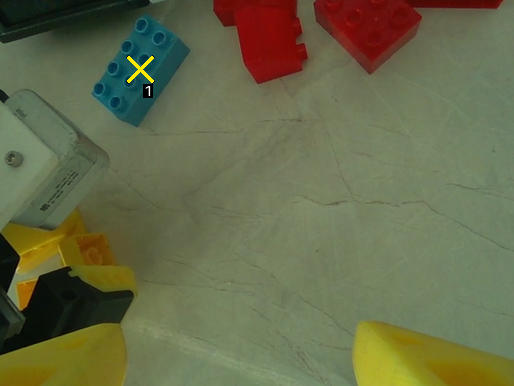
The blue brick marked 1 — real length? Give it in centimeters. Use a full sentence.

Based on the photo, the length of the blue brick marked 1 is estimated at 6 cm.

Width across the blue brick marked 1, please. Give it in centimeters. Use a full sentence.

Side to side, the width of the blue brick marked 1 is about 4 cm.

